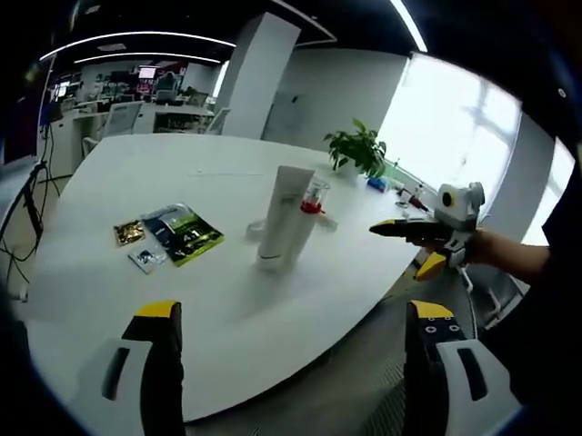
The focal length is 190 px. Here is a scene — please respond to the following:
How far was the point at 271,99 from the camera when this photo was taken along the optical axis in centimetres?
270.2

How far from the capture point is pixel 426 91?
64.69 inches

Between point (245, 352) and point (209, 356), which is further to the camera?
point (245, 352)

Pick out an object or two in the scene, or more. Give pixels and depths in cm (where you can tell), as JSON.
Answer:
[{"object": "round white table", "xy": [136, 300]}, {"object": "potted plant", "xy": [358, 150], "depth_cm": 98.6}, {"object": "red band", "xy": [311, 209]}, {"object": "tall white tube", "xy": [283, 218], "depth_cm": 27.7}]

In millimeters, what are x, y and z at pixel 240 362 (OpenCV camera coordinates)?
(-67, 179, 180)

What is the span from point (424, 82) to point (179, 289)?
9.915 feet

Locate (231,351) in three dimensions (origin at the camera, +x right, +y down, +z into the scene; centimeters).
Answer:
(-7.9, 16.8, 18.9)

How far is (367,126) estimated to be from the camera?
235.4 centimetres

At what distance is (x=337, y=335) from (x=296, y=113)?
3.624 m

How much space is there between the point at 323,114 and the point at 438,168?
6.478 feet

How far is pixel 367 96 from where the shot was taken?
223.8cm

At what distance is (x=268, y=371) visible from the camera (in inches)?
7.12

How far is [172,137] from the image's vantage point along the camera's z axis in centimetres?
79.8

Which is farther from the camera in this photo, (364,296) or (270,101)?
(270,101)

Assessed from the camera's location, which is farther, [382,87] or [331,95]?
[331,95]

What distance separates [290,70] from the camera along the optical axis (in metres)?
3.148

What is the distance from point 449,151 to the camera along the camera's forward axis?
1.632 m

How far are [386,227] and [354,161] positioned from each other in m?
0.819
